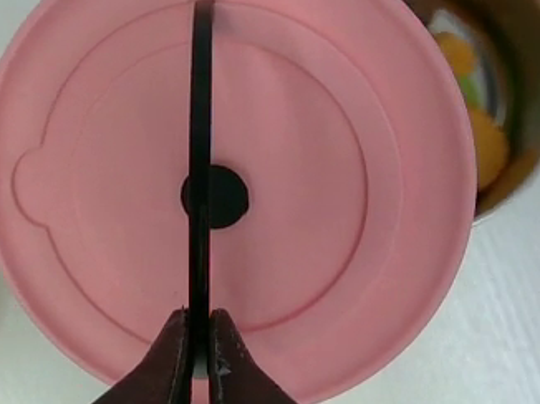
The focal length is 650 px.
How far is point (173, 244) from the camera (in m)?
0.17
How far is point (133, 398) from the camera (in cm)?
9.2
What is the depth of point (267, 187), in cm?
16.7
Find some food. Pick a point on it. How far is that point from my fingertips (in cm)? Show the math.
Where the fingertips would meet: pixel (198, 318), depth ≈ 14.9 cm
Food: pixel (489, 141), depth ≈ 26.1 cm
Ahead = object depth - fingertip depth = 26.1 - 14.9 = 11.2 cm
Right of the fingertips ≈ 11.5 cm
Down from the fingertips ≈ -5.6 cm
Distance = √(ahead² + right² + down²) = √(11.2² + 11.5² + (-5.6)²) = 17.0 cm
